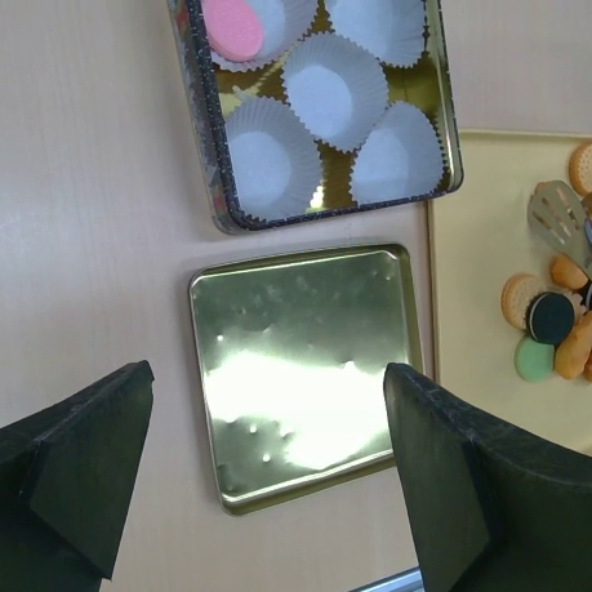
A card covers exactly one half of the image, left or right. Which half must it be if the orange cookie near (591, 170) is showing?
left
If a card slides sideways across the lens and the pink cookie near (234, 25) is still visible after the orange cookie near (591, 170) is hidden, which side did the card come from, right or left?
right
A robot reported the orange cookie near (591, 170) as the more distant object compared with the pink cookie near (234, 25). Was that report accurate?
yes
When a scanner sweeps this picture from top to bottom, does it reach the pink cookie near (234, 25) later than the orange cookie near (591, 170)?
no
